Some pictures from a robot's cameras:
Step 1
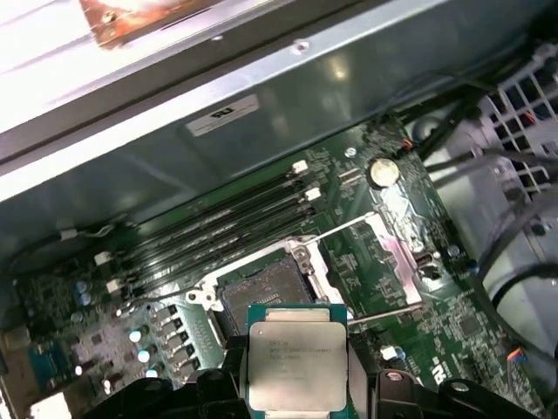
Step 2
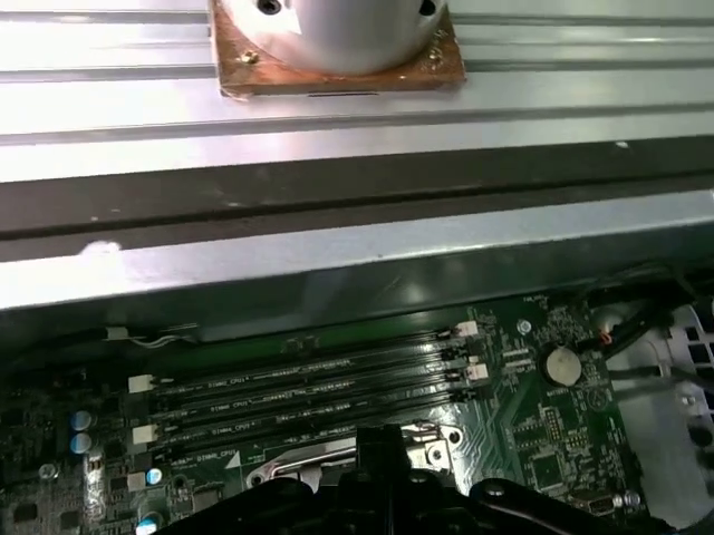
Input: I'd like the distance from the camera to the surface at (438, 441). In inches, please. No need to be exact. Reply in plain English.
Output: About 8 inches from the camera.
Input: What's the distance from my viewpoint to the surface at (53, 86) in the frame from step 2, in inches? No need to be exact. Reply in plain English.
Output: Roughly 10 inches from the viewpoint.
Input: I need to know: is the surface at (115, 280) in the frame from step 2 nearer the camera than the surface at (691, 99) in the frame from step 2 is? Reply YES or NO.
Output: YES
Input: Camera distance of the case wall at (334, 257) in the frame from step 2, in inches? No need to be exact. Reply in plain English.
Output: About 3 inches.
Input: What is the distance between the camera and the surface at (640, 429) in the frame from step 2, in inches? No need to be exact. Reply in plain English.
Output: I'd say 10 inches.
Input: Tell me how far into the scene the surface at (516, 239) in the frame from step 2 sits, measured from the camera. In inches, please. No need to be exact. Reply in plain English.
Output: I'd say 3 inches.
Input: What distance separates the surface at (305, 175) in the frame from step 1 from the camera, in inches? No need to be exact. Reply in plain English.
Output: Looks like 9 inches.
